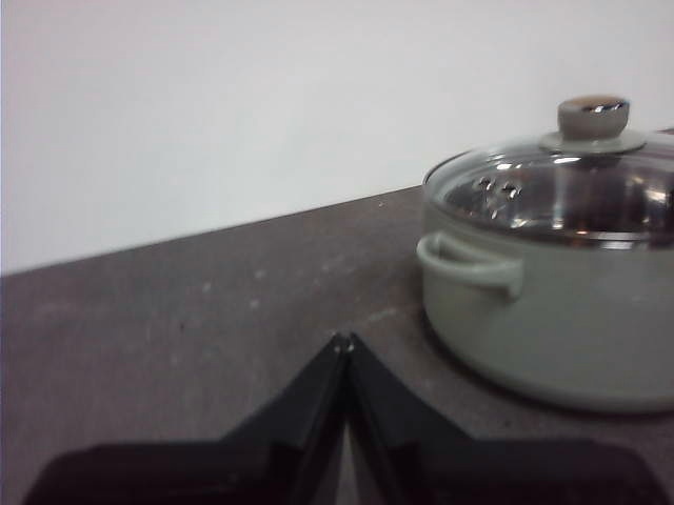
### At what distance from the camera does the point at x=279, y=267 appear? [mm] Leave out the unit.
594

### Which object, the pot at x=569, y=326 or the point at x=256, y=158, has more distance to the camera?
point at x=256, y=158

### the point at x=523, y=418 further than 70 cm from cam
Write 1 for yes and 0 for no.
0

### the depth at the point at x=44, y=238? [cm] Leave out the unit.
67.1

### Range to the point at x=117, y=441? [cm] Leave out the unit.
35.8

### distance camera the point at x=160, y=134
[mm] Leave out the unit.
662

